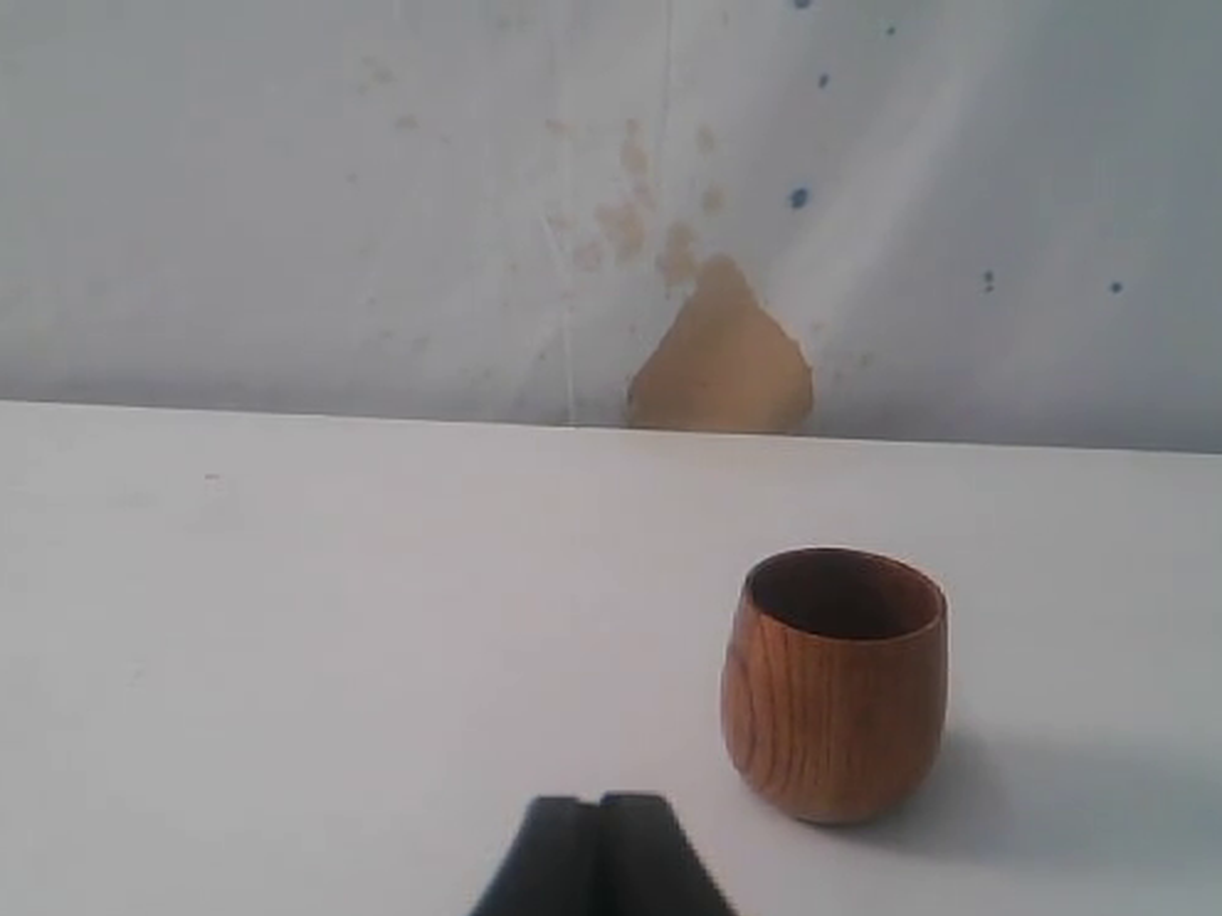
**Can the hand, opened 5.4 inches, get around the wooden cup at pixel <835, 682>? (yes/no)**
Yes.

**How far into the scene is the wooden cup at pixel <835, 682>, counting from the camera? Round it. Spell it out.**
Fifteen inches.

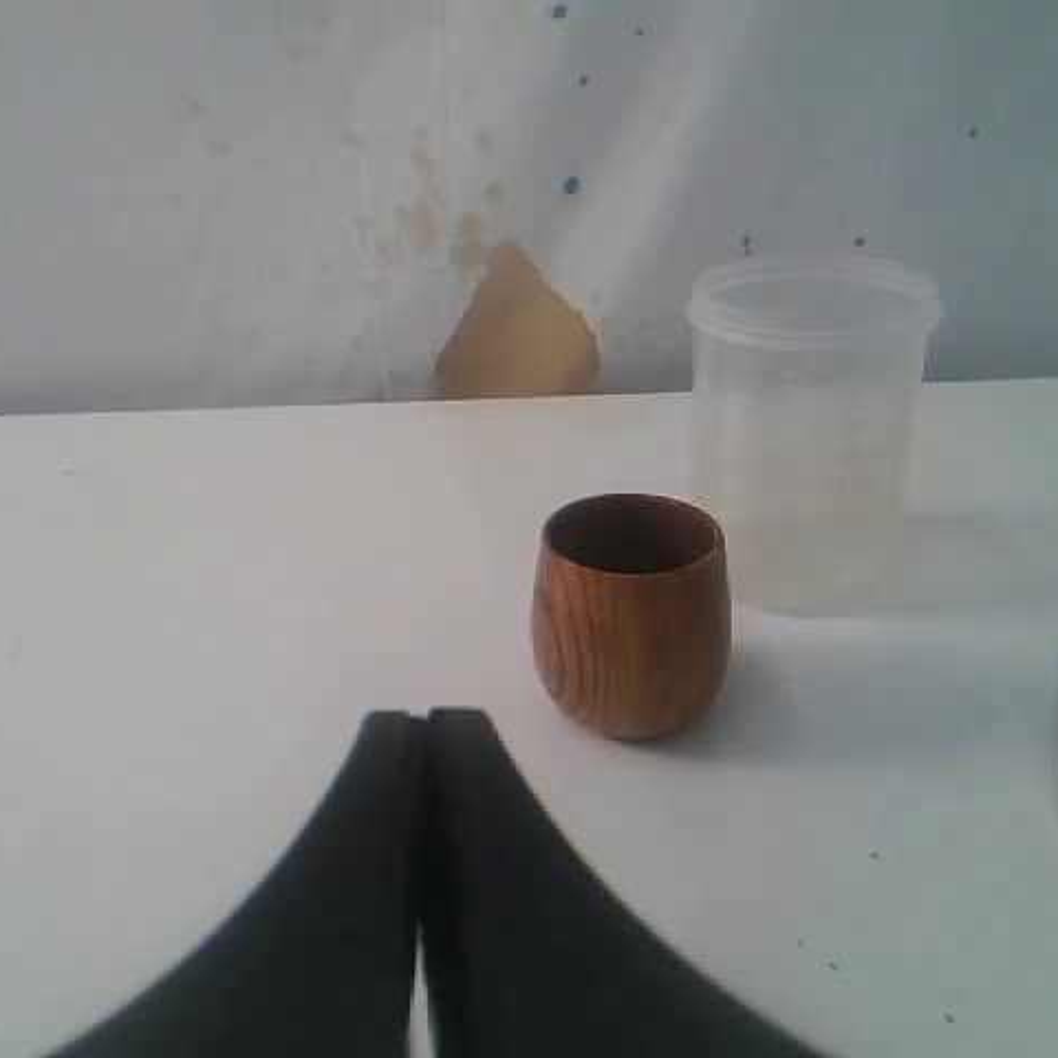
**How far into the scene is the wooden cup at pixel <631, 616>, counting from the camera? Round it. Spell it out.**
Fifteen inches.

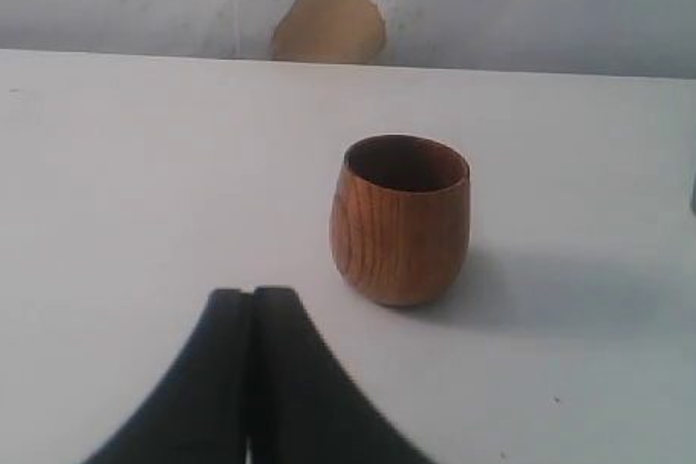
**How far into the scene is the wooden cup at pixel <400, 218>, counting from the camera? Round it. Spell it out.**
Fifteen inches.

